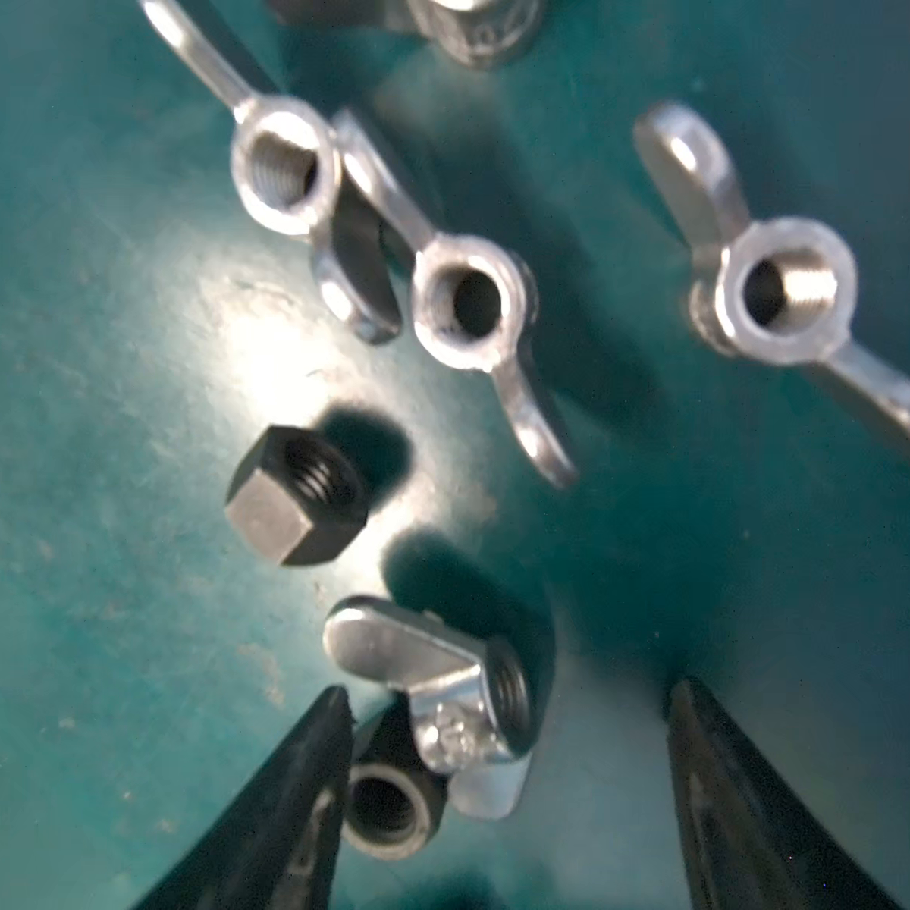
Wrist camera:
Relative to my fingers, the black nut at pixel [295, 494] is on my left.
